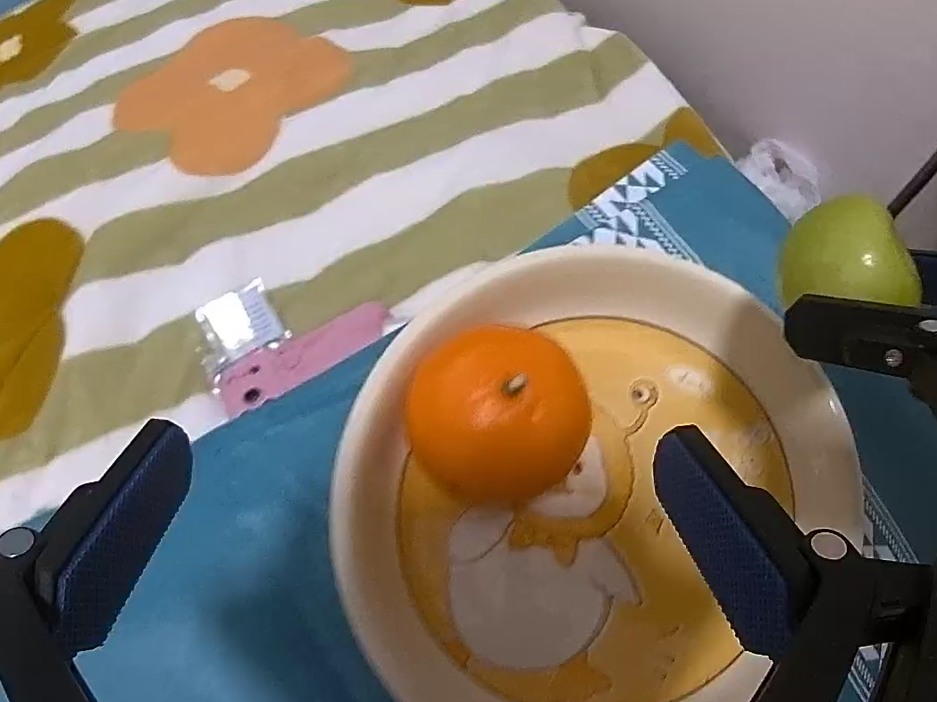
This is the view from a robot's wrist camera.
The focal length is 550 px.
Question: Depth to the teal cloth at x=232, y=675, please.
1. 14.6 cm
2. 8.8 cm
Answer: 1

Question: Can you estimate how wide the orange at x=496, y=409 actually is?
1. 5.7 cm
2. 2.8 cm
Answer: 1

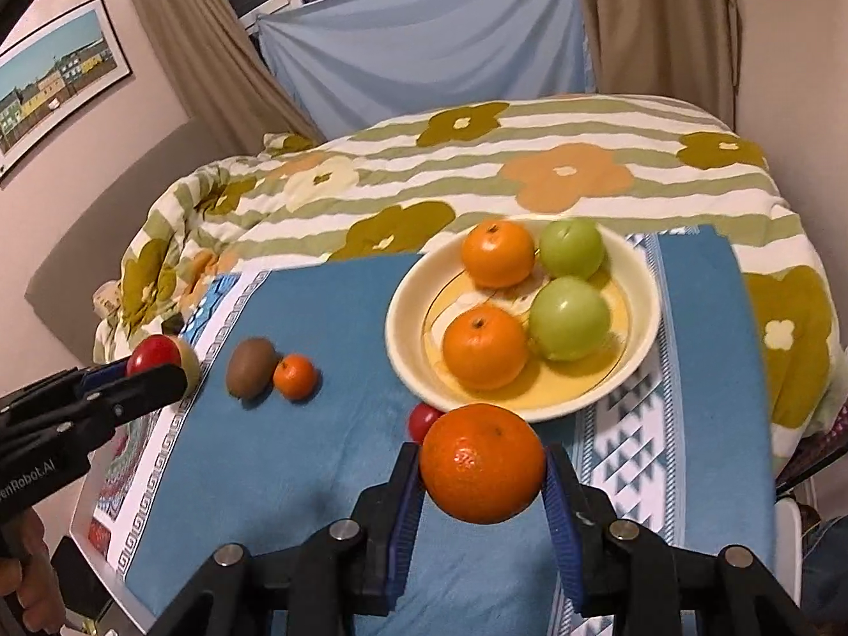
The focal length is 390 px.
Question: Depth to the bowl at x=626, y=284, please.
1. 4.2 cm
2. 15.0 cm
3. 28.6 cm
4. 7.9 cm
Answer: 3

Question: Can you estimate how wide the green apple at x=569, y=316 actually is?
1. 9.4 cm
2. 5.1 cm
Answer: 2

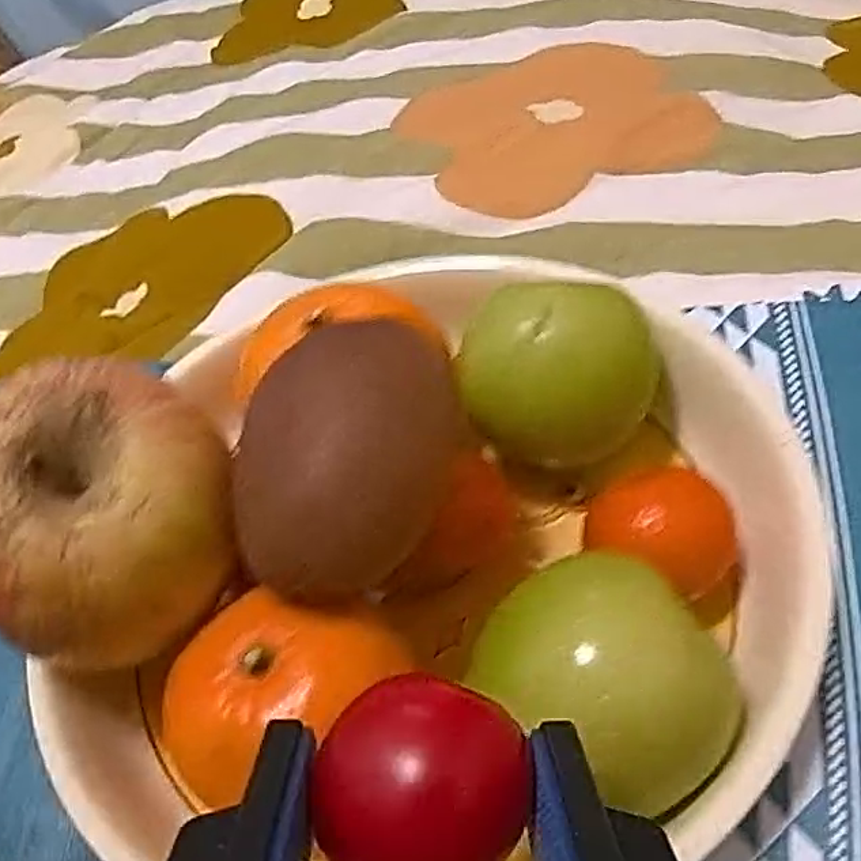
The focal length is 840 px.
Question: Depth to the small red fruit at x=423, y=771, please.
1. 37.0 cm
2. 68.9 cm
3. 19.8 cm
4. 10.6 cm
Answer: 4

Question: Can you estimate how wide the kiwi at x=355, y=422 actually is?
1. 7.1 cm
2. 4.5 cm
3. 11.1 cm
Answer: 2

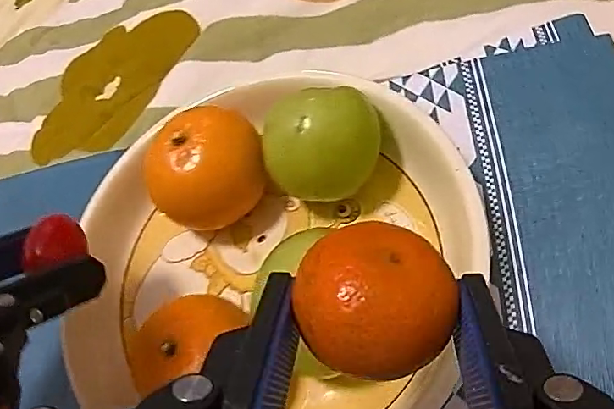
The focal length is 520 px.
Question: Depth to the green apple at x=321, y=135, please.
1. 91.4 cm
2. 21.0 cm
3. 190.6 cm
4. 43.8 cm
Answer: 2

